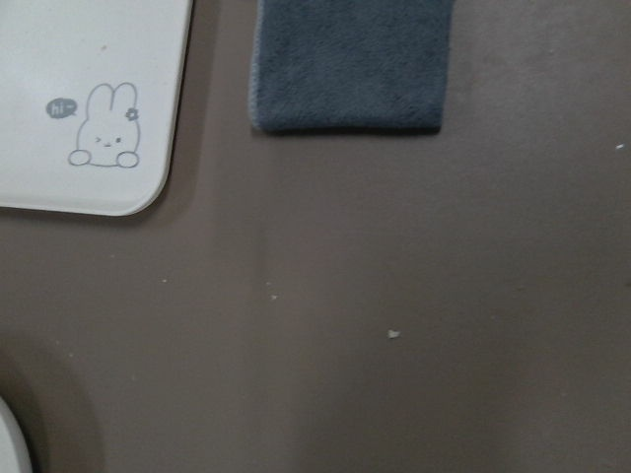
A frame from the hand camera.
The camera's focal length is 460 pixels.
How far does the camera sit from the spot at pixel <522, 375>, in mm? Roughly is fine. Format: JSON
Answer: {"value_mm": 252}
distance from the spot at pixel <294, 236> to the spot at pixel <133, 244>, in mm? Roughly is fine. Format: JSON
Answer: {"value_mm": 118}
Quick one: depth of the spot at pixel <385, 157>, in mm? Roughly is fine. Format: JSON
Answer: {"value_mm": 285}
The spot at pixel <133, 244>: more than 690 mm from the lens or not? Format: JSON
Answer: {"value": false}
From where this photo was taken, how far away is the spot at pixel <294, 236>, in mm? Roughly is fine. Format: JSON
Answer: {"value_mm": 293}
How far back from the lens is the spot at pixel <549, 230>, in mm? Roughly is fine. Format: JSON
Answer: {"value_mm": 257}
